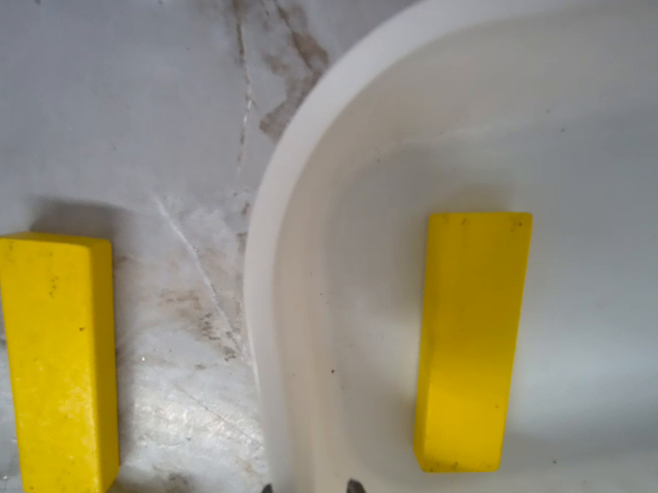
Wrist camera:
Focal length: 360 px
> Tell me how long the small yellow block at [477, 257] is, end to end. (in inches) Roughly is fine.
3 inches.
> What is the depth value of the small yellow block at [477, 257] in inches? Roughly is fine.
5 inches.
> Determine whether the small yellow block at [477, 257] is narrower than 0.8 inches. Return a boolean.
False
